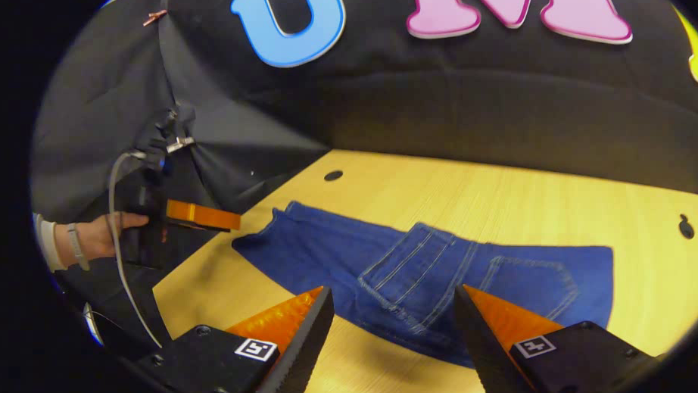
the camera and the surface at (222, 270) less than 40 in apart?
yes
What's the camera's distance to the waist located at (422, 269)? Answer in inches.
approx. 12.0 in
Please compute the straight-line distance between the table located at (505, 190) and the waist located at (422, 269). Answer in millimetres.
approx. 255 mm
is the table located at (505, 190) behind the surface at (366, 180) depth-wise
no
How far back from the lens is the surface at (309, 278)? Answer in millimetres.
approx. 370 mm
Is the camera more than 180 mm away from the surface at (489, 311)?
no
